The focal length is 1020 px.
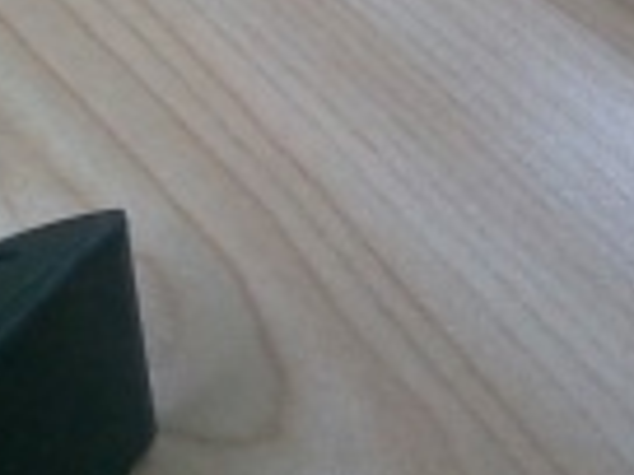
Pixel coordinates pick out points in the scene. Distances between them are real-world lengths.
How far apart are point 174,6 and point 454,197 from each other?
0.129 feet

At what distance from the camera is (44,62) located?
11.6 centimetres

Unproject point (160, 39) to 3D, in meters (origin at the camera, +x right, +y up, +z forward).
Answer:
(-0.016, 0.022, 0.115)

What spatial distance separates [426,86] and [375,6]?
0.040 feet

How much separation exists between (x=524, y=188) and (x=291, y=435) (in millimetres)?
32

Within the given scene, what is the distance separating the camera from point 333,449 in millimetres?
92

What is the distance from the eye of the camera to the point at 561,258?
0.10 meters

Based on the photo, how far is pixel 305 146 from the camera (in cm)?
10.6

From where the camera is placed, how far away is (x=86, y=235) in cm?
7.8

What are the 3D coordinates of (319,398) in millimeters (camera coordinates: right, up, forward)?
(1, -14, 94)

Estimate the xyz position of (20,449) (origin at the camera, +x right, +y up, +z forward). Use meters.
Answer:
(-0.017, -0.013, 0.068)

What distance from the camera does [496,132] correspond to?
0.337 ft

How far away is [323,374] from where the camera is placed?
0.10 metres

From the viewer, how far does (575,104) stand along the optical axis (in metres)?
0.10

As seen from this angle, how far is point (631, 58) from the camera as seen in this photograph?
0.340 ft
